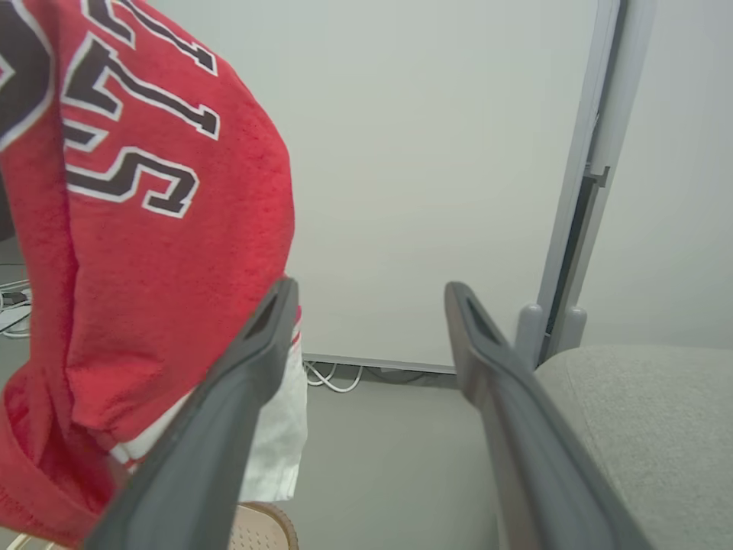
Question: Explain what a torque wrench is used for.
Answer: A torque wrench is used to tighten a bolt or nut to a specific torque.

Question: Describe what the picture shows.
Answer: Between two gripper fingers there is a grey floor and pale panels with some white cables at their base, with a lettered garment on the left and a rounded upholstered piece on the right.

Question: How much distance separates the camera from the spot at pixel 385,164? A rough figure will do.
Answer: Depth: 626 mm.

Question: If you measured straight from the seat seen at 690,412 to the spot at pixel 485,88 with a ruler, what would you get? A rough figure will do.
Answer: roughly 484 mm

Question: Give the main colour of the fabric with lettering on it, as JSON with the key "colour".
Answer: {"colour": "red"}

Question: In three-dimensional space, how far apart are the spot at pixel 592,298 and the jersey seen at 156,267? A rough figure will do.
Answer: Somewhere around 728 mm.

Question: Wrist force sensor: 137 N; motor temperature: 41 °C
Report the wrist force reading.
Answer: The wrist force sensor reads 137 N.

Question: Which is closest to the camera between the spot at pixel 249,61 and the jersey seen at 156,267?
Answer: The nearer one is the jersey seen at 156,267.

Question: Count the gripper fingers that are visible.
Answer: There are two gripper fingers in view.

